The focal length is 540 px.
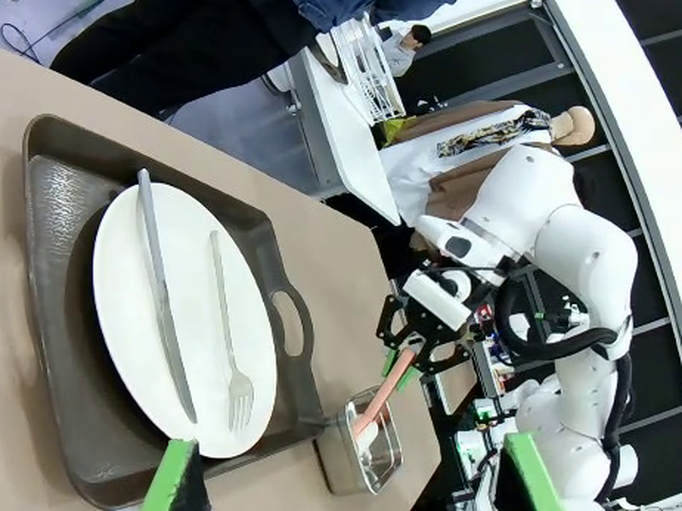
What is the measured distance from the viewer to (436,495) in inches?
87.37

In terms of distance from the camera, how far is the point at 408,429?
102.4 centimetres

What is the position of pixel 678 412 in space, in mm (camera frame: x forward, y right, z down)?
(4076, 3094, 1377)

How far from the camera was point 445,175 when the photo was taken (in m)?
2.116

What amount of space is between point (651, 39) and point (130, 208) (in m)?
5.112

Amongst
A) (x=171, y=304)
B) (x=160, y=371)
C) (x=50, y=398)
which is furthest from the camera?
(x=171, y=304)

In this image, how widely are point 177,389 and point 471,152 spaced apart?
1893 mm

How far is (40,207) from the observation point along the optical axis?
352mm

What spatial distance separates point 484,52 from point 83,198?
16.656 ft

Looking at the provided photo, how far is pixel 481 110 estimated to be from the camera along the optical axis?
7.126 ft

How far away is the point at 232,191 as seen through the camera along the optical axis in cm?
66.7

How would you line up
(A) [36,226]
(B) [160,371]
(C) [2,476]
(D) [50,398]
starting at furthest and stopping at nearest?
1. (B) [160,371]
2. (A) [36,226]
3. (D) [50,398]
4. (C) [2,476]

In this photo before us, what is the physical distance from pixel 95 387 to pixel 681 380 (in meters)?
5.125

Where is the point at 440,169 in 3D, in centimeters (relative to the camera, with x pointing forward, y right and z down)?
(212.6, 40.0, -35.2)

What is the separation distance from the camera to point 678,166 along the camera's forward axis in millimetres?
3967

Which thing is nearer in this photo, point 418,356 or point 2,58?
point 2,58

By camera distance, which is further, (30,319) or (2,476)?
(30,319)

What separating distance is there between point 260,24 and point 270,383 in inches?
31.54

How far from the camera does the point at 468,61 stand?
488.3 cm

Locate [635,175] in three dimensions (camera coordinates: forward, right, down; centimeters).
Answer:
(420.4, 257.8, -75.1)

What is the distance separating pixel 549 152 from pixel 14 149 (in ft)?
1.835

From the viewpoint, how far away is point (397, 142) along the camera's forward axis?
2.277m

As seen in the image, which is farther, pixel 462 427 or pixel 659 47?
pixel 659 47
